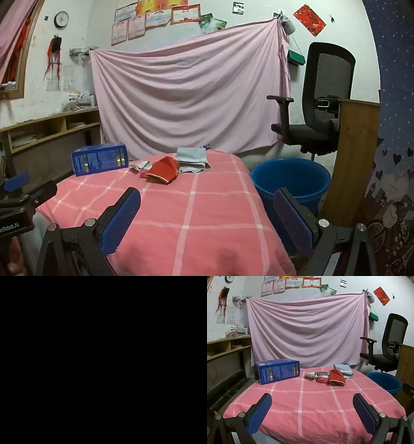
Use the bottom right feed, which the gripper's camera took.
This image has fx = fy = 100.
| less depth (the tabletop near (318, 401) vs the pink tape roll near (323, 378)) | The tabletop |
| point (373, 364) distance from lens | 0.83 metres |
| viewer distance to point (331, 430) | 0.15 metres |
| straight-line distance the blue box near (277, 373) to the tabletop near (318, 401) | 0.20 metres |
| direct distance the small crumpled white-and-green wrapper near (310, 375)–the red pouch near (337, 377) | 0.11 metres |
